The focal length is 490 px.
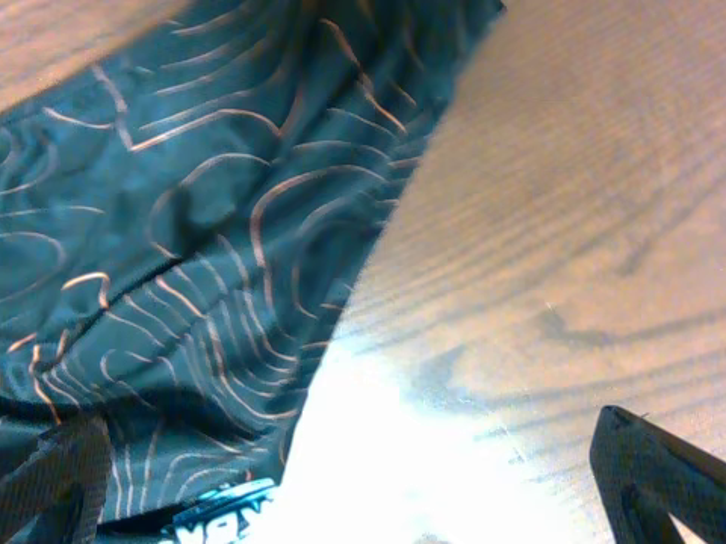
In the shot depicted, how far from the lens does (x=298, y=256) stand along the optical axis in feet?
0.88

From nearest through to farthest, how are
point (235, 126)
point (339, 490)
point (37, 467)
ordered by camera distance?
point (37, 467) < point (235, 126) < point (339, 490)

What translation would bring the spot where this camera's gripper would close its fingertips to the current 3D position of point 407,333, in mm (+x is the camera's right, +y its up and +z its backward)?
(28, 0, -183)

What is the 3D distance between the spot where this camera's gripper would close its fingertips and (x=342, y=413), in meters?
0.19

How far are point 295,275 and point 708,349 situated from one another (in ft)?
0.79

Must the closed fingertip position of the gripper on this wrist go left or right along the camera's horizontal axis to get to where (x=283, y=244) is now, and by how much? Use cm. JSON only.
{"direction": "left", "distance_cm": 4.0}

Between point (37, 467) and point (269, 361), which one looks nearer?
point (37, 467)

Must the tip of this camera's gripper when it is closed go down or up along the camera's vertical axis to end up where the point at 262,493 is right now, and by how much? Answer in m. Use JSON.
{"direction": "down", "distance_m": 0.095}

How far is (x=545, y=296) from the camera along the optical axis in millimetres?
279

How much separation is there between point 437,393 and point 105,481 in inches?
8.41

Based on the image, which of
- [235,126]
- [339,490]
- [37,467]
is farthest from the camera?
[339,490]

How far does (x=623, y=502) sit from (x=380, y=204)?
0.657 feet

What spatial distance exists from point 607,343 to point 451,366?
90 mm

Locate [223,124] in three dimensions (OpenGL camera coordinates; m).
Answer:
(-0.075, 0.079, -0.260)

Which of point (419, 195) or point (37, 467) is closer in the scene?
point (37, 467)

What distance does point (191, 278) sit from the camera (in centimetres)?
26.8

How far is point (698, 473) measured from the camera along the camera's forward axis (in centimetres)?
6.9

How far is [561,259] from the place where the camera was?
277mm

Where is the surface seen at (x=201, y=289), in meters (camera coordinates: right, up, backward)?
(-0.089, -0.010, -0.269)

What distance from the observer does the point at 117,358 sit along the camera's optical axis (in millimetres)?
271

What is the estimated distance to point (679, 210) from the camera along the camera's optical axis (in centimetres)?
27.6

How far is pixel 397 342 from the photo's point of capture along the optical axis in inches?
10.94

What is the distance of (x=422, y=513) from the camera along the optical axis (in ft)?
0.95

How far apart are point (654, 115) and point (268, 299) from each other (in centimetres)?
23.4

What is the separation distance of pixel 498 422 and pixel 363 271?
0.12 meters

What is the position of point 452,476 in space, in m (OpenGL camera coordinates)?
(0.052, -0.120, -0.289)
